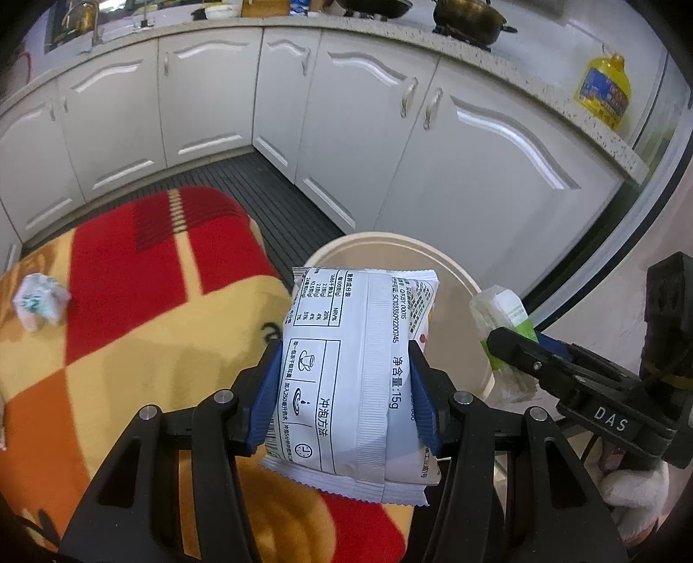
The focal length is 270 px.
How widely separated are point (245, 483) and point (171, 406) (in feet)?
0.210

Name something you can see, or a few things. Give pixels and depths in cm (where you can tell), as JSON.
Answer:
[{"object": "cream trash bin", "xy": [455, 277], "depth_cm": 36.4}, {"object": "yellow oil bottle", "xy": [604, 89]}, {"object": "crumpled white wrapper", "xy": [39, 299]}, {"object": "white snack packet", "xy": [355, 368], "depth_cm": 9.9}, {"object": "dark ribbed floor mat", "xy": [277, 195], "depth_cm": 106.1}]

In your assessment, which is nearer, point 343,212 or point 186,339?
point 186,339

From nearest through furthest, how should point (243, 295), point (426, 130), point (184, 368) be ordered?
1. point (184, 368)
2. point (243, 295)
3. point (426, 130)

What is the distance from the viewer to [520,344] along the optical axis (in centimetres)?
12.6

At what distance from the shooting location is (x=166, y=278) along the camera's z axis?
0.575 feet

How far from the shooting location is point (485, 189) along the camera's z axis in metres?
0.475

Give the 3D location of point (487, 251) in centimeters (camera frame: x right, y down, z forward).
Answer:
(32.4, -7.1, 53.3)

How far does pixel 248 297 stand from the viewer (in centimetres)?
18.4

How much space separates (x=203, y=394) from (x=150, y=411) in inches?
3.27

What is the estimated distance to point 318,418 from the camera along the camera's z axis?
91 mm

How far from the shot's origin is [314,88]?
2.327 feet

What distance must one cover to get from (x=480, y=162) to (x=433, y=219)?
0.197 meters

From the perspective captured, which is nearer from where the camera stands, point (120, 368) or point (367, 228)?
point (120, 368)

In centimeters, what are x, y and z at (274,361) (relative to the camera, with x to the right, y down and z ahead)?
(-2.7, 3.0, 9.9)

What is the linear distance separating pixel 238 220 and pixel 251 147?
4.077ft

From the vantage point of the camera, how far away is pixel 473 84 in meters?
0.372

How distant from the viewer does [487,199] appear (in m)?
0.482
